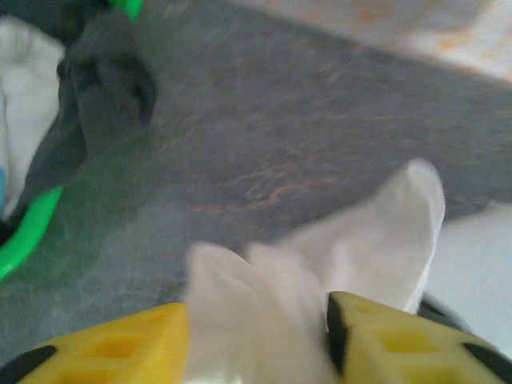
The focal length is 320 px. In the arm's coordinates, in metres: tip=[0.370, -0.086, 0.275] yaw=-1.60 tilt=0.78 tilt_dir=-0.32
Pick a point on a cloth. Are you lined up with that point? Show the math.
Cloth: at (30, 55)
Going straight down, the gripper lands at: (192, 293)
Offset right in the picture ≈ -0.161 m
Offset up in the picture ≈ 0.209 m
Picture right, in the arm's axes = (cos(yaw), sin(yaw)) = (cos(-1.60), sin(-1.60)) = (-0.029, -1.000)
Picture up, in the arm's axes = (-sin(yaw), cos(yaw)) = (1.000, -0.029)
Move = offset right * picture right + offset up * picture up = -0.161 * (-0.029, -1.000) + 0.209 * (1.000, -0.029) = (0.214, 0.155) m
Goal = tip + move = (0.370, -0.086) + (0.214, 0.155) = (0.584, 0.069) m
Length of the move = sqrt(0.214^2 + 0.155^2) = 0.264 m
Lined up (within 0.02 m)? 0.264 >= 0.02, so no
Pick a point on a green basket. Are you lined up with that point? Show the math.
Green basket: at (29, 234)
Going straight down, the gripper lands at: (192, 293)
Offset right in the picture ≈ -0.131 m
Offset up in the picture ≈ 0.045 m
Picture right, in the arm's axes = (cos(yaw), sin(yaw)) = (cos(-1.60), sin(-1.60)) = (-0.029, -1.000)
Picture up, in the arm's axes = (-sin(yaw), cos(yaw)) = (1.000, -0.029)
Move = offset right * picture right + offset up * picture up = -0.131 * (-0.029, -1.000) + 0.045 * (1.000, -0.029) = (0.049, 0.130) m
Goal = tip + move = (0.370, -0.086) + (0.049, 0.130) = (0.419, 0.044) m
Length of the move = sqrt(0.049^2 + 0.130^2) = 0.139 m
Lined up (within 0.02 m)? 0.139 >= 0.02, so no
